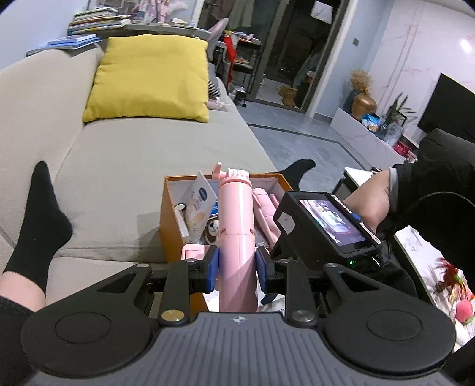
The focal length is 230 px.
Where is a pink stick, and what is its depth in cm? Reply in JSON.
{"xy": [237, 225], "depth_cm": 14.3}
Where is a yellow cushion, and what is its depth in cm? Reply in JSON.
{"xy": [148, 80], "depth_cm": 66.0}
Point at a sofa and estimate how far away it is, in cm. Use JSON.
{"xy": [124, 166], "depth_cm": 47.7}
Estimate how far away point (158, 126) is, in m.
0.647
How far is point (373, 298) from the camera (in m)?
0.062
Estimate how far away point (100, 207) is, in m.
0.374
